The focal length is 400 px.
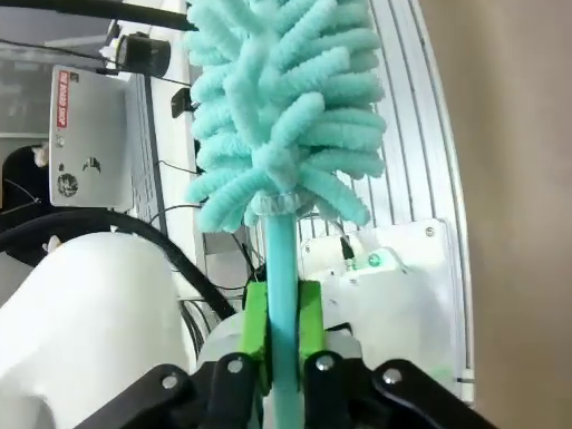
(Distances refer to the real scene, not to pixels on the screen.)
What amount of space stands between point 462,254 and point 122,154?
0.82 m

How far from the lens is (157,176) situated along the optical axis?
2.637 ft

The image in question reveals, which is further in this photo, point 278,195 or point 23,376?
point 23,376

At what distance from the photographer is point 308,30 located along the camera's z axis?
10.2cm

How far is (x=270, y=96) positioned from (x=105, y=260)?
0.17 metres

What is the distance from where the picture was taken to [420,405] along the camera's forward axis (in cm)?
8.3

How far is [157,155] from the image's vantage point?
2.654ft

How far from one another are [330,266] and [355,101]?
0.44 m

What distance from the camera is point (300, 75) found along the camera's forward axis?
0.10 meters

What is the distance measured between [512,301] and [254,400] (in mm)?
226

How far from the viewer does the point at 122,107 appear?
953 millimetres

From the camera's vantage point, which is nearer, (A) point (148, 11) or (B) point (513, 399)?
(B) point (513, 399)

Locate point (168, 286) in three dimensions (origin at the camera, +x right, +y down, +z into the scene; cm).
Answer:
(-7.8, 4.9, 26.0)

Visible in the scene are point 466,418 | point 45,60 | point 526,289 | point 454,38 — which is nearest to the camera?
point 466,418

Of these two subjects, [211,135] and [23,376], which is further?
[23,376]

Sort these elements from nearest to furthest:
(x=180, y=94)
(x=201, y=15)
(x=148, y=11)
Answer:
(x=201, y=15) → (x=148, y=11) → (x=180, y=94)

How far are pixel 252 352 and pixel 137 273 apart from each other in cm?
15.5

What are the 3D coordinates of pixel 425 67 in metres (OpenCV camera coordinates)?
(0.163, -0.170, 0.430)

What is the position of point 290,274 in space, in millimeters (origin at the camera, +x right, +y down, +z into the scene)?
(1, 19, 127)

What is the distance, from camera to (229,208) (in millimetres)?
117

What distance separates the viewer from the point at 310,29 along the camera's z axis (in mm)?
102

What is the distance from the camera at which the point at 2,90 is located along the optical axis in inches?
84.06

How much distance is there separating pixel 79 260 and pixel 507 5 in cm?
34.1
